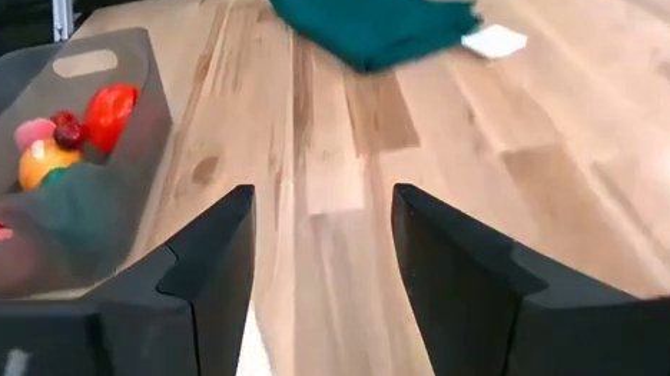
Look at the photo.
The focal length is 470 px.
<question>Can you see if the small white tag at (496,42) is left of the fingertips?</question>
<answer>nope</answer>
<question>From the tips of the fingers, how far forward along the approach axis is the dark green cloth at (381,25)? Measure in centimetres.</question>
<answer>36.6 centimetres</answer>
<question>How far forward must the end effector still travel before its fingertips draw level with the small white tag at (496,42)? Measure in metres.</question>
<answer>0.305 metres</answer>
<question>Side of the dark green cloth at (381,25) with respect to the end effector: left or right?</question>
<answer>right</answer>
